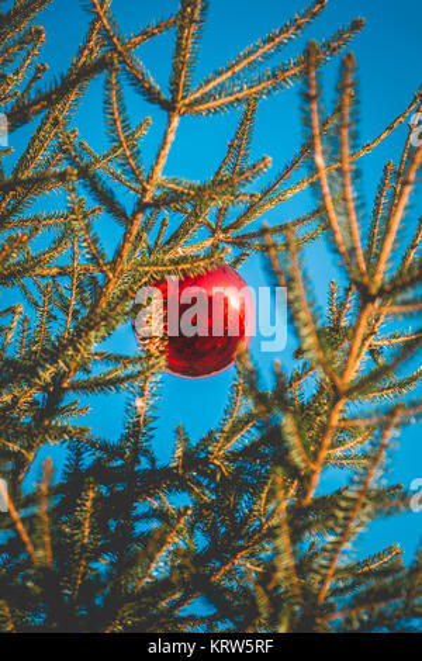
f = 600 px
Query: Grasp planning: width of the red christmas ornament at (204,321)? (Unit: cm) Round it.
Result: Roughly 7 cm
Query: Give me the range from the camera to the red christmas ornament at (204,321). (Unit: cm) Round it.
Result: Roughly 39 cm
